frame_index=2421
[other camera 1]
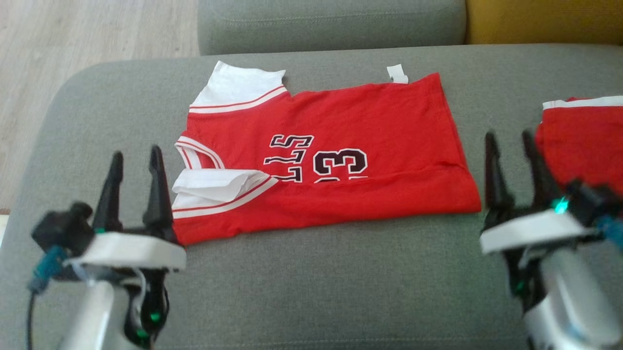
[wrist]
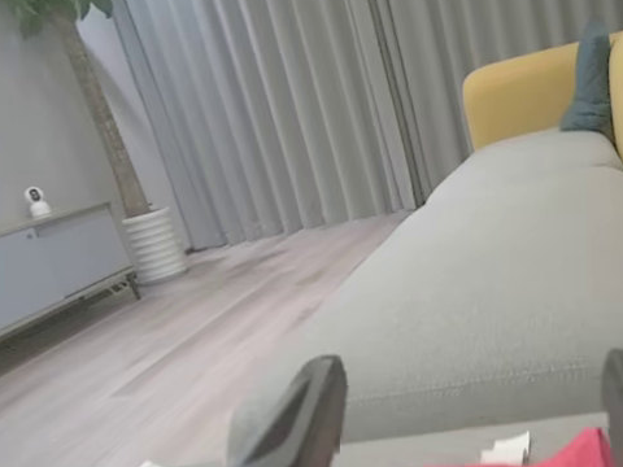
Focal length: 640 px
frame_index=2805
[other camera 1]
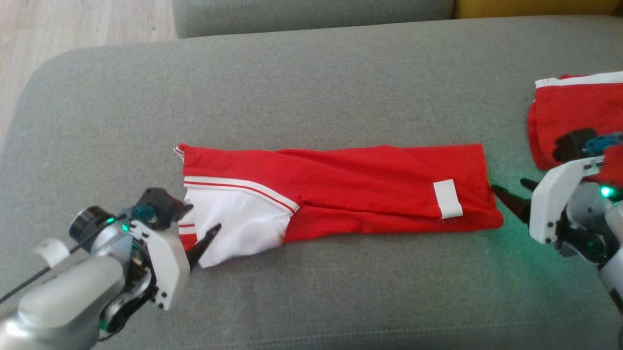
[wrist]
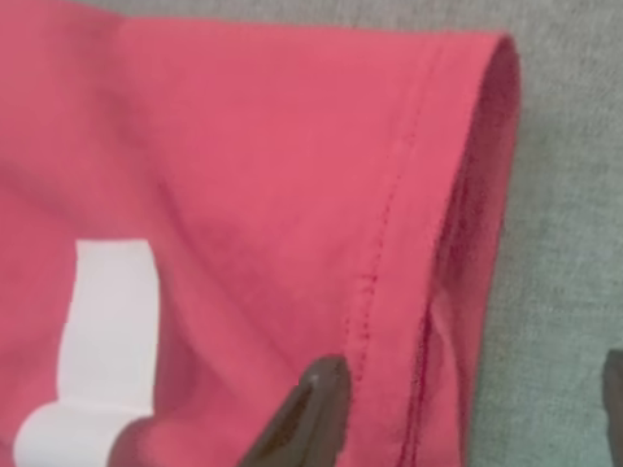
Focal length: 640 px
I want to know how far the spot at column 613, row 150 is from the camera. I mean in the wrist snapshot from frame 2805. 0.14 metres
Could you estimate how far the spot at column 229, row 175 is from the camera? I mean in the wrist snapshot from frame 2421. 4.36 metres
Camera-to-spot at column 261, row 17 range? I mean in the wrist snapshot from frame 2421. 4.04 metres
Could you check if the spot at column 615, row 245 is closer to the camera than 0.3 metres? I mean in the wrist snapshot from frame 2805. yes
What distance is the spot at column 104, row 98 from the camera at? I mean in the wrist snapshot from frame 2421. 3.81 metres
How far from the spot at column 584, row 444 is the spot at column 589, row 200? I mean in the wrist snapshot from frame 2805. 0.06 metres
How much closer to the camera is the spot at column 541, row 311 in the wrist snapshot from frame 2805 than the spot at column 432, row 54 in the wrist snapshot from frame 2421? 3.59 metres
